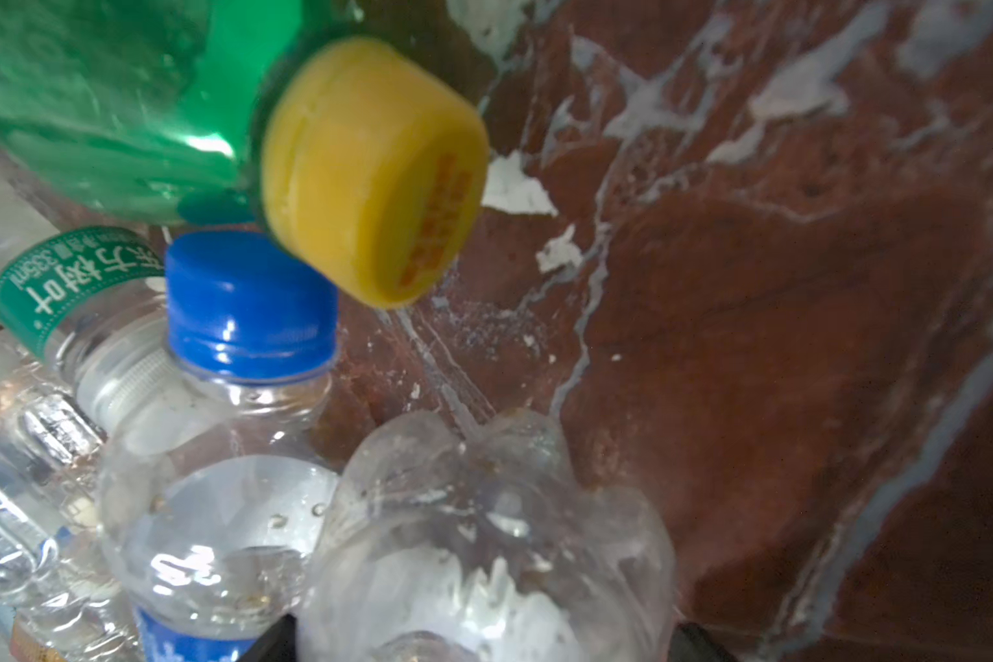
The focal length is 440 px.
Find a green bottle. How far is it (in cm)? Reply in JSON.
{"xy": [203, 111], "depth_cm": 5.8}
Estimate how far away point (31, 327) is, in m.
0.111
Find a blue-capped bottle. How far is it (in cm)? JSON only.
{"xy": [216, 482], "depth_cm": 9.5}
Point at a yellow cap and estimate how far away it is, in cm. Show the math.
Location: (372, 141)
Edge pixels: (309, 262), (435, 78)
Apparent size = √((435 - 309)² + (262 - 78)²) = 223 px
True size ≈ 2.7 cm
Distance from the camera = focal length · true size / apparent size = 440 · 2.7 / 223 = 5.3 cm
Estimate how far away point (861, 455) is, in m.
0.074
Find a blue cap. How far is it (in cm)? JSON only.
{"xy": [251, 303], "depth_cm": 7.9}
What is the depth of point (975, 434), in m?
0.066
